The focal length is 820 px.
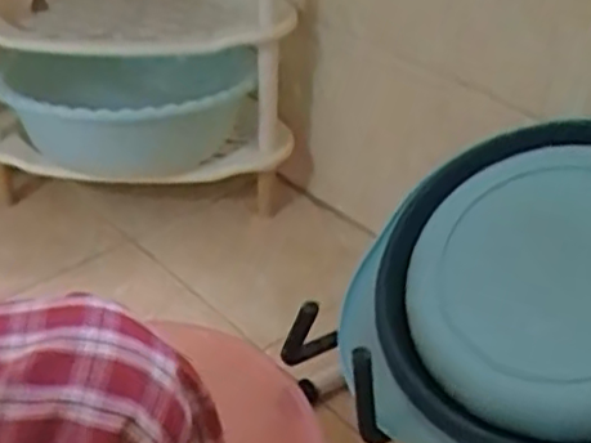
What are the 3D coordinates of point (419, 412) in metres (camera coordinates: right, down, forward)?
(0.109, 0.169, 0.731)

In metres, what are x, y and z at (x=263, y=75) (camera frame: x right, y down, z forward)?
(-0.044, -0.201, 1.130)

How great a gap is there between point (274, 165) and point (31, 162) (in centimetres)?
34.9

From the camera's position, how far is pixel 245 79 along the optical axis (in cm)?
114.4

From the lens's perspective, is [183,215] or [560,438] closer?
[560,438]

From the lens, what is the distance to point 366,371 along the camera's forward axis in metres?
0.740

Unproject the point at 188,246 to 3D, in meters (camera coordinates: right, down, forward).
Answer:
(-0.158, 0.037, 1.207)

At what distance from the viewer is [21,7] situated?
3.629 feet

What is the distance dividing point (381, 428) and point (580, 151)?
13.06 inches

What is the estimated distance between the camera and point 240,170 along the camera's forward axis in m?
1.183

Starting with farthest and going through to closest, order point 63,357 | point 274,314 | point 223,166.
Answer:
point 223,166 → point 274,314 → point 63,357

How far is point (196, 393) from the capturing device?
431 millimetres

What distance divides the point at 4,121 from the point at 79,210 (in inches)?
6.64

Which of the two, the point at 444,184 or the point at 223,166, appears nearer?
the point at 444,184

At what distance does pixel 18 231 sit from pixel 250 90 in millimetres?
403

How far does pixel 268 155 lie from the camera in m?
1.188

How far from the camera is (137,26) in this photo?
112.7 centimetres

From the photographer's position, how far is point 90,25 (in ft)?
3.604

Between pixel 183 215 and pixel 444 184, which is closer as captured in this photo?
pixel 444 184

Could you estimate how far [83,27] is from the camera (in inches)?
42.92

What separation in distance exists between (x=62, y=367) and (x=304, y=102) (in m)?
0.874

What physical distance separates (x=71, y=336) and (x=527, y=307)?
19.39 inches

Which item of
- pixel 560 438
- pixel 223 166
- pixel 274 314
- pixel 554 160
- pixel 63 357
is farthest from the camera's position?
pixel 223 166
